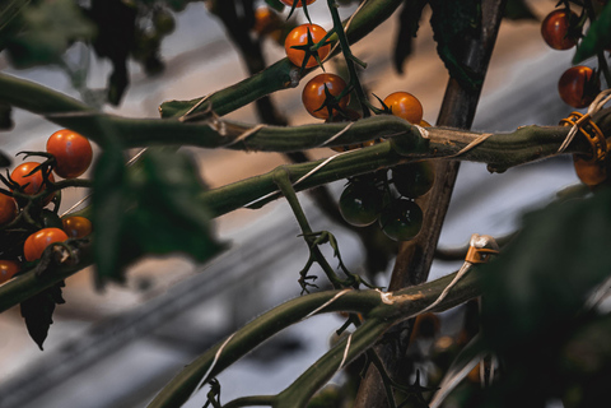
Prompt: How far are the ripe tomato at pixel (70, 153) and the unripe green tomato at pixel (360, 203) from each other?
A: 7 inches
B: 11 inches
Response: A

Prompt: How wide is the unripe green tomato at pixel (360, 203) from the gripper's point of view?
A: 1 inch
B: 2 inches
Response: A

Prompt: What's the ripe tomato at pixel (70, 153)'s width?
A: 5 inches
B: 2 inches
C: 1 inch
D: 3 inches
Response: C

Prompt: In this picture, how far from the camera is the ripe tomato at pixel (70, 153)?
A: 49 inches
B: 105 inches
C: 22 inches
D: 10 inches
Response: C

